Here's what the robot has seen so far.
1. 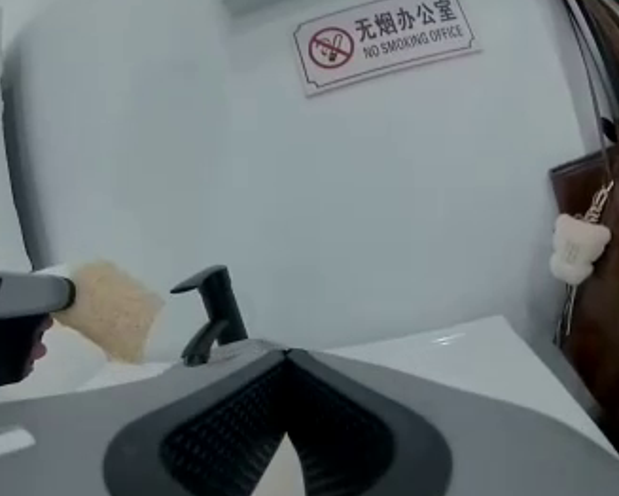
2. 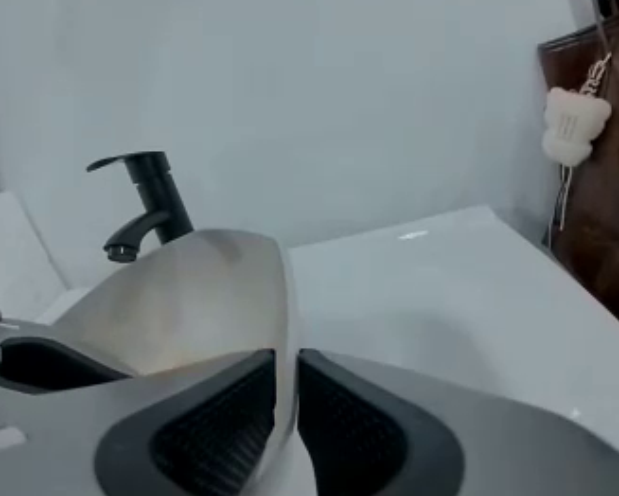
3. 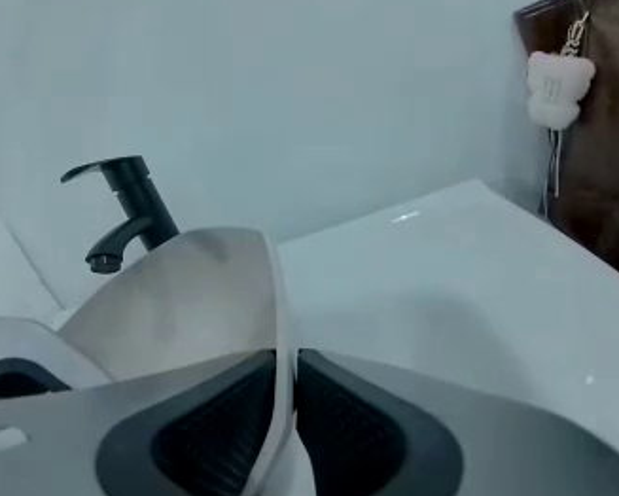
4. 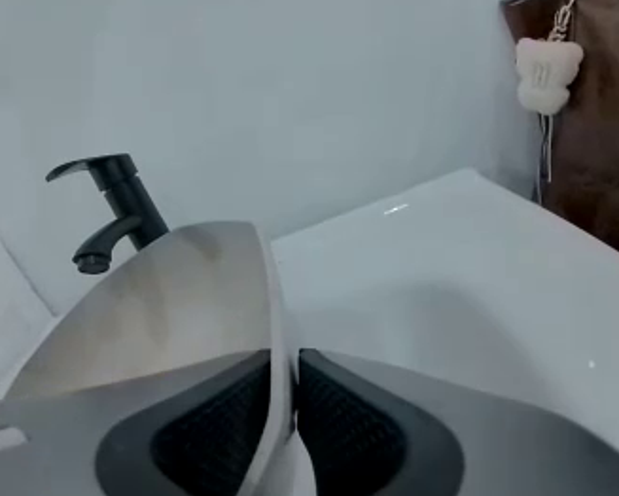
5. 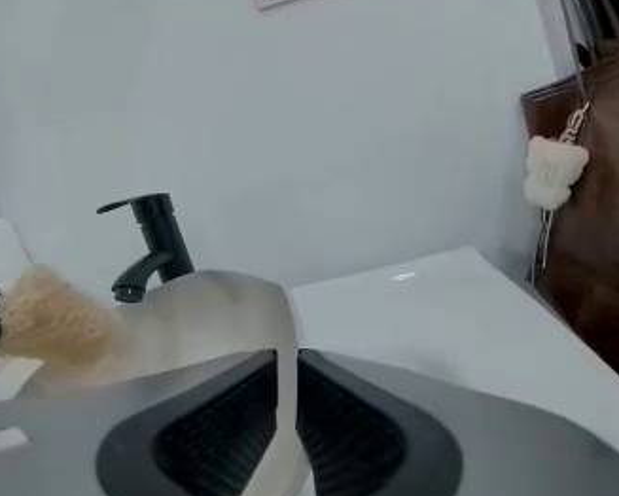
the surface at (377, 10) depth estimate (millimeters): 279
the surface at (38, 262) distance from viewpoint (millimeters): 420
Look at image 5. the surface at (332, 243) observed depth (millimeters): 381
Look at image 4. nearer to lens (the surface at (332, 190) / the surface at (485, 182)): surface at (485, 182)
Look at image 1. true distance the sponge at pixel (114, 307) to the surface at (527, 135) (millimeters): 499
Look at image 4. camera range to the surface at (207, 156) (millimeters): 323
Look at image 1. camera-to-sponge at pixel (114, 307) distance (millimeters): 178
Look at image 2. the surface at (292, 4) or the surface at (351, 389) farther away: surface at (292, 4)
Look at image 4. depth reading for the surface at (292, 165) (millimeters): 330
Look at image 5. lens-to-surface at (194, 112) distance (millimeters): 332
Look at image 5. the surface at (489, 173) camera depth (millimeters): 339
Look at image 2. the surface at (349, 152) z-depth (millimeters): 330
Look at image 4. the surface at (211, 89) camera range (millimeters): 289
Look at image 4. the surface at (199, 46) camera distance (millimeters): 265
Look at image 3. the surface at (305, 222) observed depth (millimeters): 365
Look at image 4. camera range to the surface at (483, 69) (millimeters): 275
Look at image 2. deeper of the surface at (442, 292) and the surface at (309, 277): surface at (309, 277)
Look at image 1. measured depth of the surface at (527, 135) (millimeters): 324
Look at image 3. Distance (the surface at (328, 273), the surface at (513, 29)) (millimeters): 363
